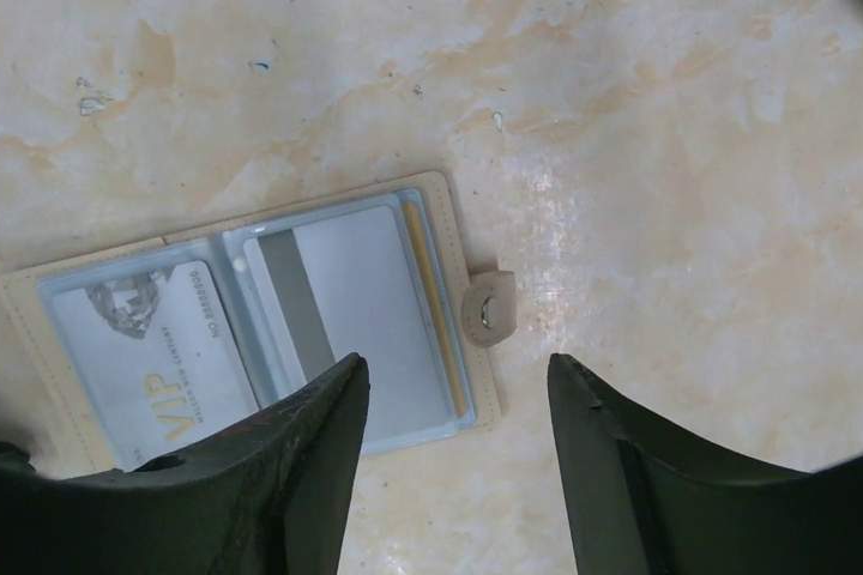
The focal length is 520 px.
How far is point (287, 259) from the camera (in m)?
0.182
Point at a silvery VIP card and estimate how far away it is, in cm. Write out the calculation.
Position in the image: (143, 322)
Opposite edges: (85, 384), (231, 333)
Size in the image = √((231 - 85)² + (384 - 333)²) = 155 px
Actual size ≈ 5.8 cm
Distance from the camera = focal length · actual size / size in the image = 520 · 5.8 / 155 = 19.5 cm
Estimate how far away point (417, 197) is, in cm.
18.5
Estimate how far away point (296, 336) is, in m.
0.188
